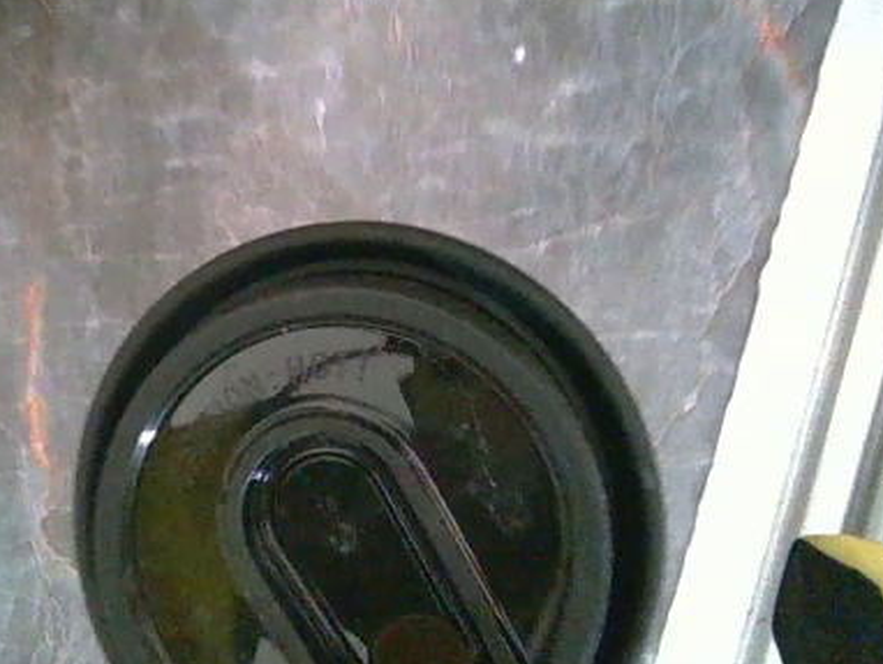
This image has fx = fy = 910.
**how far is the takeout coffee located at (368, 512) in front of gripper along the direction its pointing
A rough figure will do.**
1 inch

